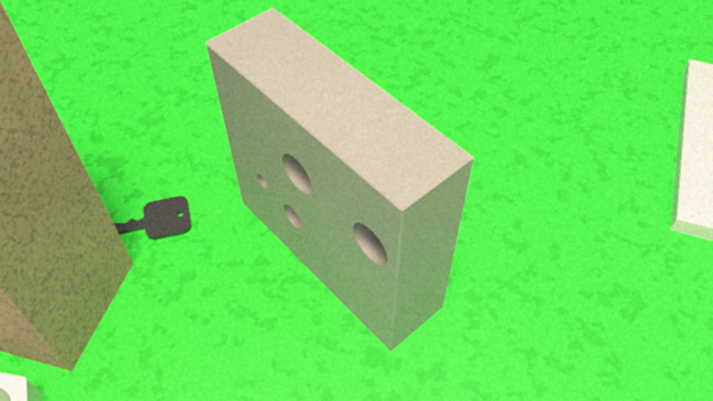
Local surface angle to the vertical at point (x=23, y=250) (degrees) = 0
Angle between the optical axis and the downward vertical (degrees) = 38
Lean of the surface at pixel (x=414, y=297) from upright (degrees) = 0
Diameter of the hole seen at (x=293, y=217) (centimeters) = 1.3
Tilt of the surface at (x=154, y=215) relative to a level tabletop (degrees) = 0
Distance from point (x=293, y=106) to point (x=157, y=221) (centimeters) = 12.7
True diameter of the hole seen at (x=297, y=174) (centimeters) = 1.8
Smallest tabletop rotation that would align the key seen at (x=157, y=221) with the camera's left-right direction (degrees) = 15
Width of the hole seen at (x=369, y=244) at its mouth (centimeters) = 1.9
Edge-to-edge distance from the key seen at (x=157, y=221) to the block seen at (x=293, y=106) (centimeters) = 2.6
